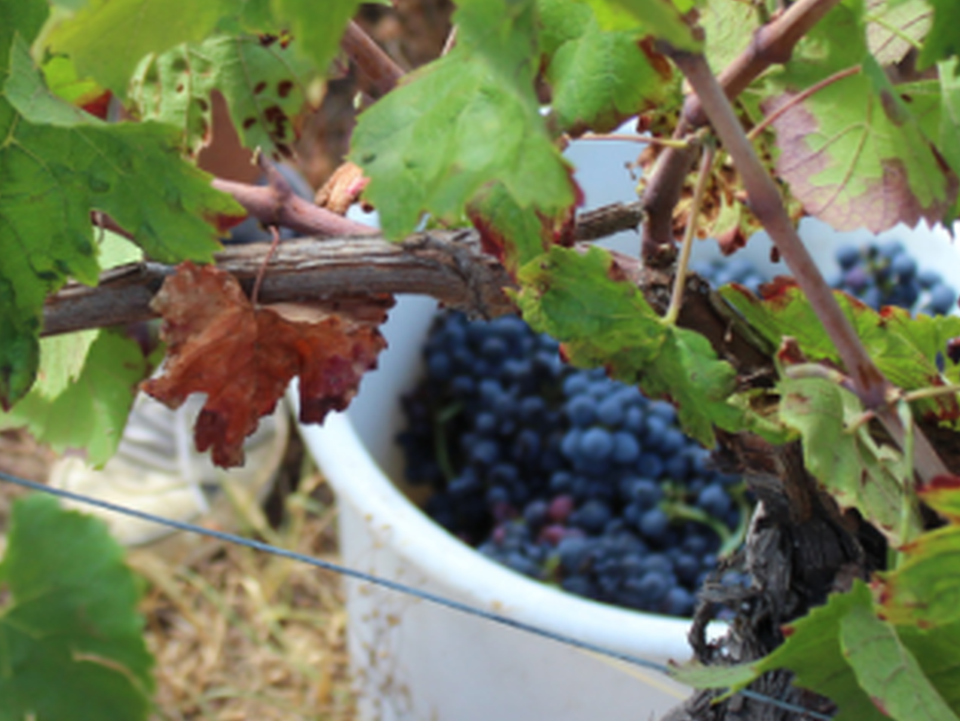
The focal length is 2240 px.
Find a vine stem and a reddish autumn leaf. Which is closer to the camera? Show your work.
Vine stem: pixel (799, 258), depth ≈ 67.1 cm
Reddish autumn leaf: pixel (258, 355), depth ≈ 78.8 cm
Depths: 67.1 < 78.8
Answer: vine stem
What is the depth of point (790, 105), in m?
0.73
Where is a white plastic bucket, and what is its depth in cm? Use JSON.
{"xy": [481, 670], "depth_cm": 122.2}
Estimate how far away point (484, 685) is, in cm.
123.1
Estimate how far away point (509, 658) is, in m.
1.20
